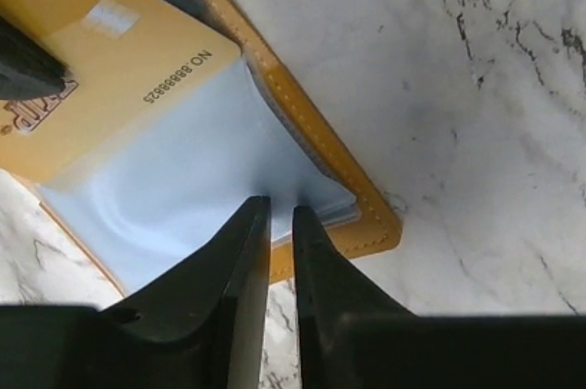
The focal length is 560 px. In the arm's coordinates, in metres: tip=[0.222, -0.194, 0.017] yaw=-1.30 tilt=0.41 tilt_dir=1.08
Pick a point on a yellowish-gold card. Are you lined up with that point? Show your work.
Yellowish-gold card: pixel (136, 56)
Spot straight below the gripper: (287, 202)
Offset right in the image ≈ -0.031 m
Offset up in the image ≈ 0.046 m
Image right, in the arm's axes = (cos(yaw), sin(yaw)) = (cos(-1.30), sin(-1.30)) = (0.267, -0.964)
Image up, in the arm's axes = (-sin(yaw), cos(yaw)) = (0.964, 0.267)
Move = offset right × image right + offset up × image up = -0.031 × (0.267, -0.964) + 0.046 × (0.964, 0.267) = (0.036, 0.042) m
New position = tip + move = (0.222, -0.194) + (0.036, 0.042) = (0.258, -0.152) m
Length of the move = √(0.036² + 0.042²) = 0.055 m
Lined up (within 0.02 m)? 0.055 ≥ 0.02, so no
